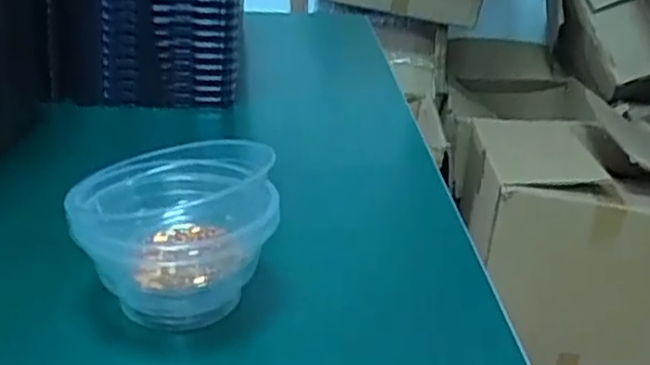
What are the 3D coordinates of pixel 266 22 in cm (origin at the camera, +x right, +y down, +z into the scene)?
(-10.3, -28.3, 129.8)

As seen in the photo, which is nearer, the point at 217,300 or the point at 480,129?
the point at 217,300

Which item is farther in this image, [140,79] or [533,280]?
[533,280]

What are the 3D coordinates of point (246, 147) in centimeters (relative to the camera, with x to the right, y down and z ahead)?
(-4.7, -2.1, 43.4)

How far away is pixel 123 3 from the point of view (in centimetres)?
69.7

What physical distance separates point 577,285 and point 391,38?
887 mm

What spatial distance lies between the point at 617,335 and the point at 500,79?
1289 mm

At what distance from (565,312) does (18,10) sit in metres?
1.298

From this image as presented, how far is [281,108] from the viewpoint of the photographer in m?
0.923

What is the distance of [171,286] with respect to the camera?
38.9 centimetres

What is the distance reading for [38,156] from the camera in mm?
628

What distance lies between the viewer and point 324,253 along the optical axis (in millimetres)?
621

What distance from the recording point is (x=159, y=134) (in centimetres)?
70.0

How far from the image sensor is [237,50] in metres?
0.775

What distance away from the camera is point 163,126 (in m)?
0.716

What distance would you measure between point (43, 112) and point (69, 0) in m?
0.111

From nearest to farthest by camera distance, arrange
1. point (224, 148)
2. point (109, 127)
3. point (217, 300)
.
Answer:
point (217, 300)
point (224, 148)
point (109, 127)

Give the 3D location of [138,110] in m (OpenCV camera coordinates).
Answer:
(-0.182, -0.071, 0.718)

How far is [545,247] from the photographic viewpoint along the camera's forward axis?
152.6 centimetres

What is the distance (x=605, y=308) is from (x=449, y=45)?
112.1cm

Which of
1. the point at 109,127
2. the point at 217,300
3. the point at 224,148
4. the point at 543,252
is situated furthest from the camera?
the point at 543,252

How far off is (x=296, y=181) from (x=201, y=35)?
0.606 ft

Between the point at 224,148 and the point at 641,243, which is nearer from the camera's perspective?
the point at 224,148
